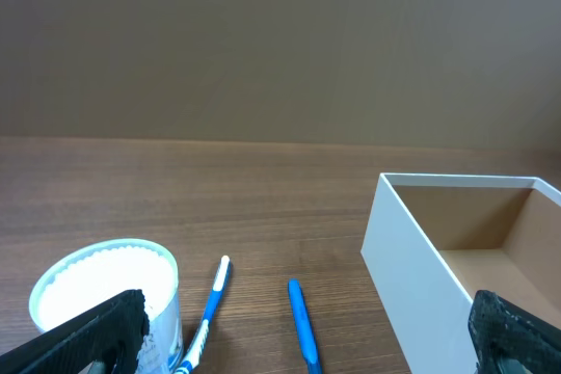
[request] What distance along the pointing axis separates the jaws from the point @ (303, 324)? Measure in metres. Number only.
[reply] 0.128
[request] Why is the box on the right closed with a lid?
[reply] The box on the right isn't closed; its top is open.
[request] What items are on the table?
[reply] A round white container, two slim blue items, an open box
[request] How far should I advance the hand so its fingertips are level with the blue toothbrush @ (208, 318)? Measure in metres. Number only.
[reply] 0.130
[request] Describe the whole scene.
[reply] A brown wood-grain surface holds a round whitish container on the left and an open white box with a tan interior on the right. Between them lie two slim items, one blue and white and the other plain blue. Dark gripper fingers reach in from the bottom corners, and a plain greyish-brown backdrop stands behind.
